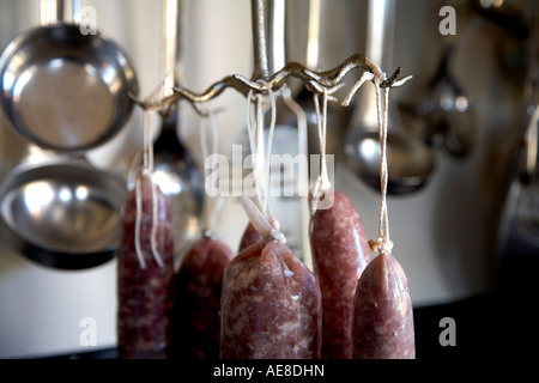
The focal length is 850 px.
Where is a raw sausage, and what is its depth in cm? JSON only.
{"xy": [144, 272], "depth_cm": 55.3}
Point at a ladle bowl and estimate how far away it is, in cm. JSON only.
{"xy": [398, 159], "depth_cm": 90.2}
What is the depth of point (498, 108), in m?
1.023
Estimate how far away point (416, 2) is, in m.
0.919
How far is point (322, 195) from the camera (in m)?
0.508
